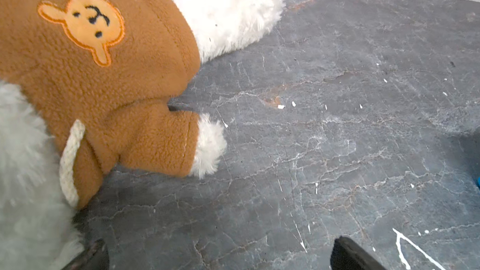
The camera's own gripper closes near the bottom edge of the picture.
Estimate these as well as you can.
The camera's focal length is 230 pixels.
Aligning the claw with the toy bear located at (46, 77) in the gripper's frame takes 8.4cm left and 5.7cm up.
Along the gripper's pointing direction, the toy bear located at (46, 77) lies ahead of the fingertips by 4.8cm.
